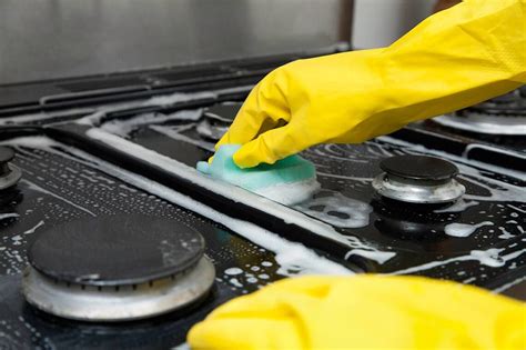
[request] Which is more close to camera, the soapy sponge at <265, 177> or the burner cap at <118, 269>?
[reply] The burner cap
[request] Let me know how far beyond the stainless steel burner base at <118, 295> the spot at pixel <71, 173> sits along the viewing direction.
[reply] 22.6 centimeters
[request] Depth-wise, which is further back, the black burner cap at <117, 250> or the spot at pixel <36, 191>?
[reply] The spot at pixel <36, 191>
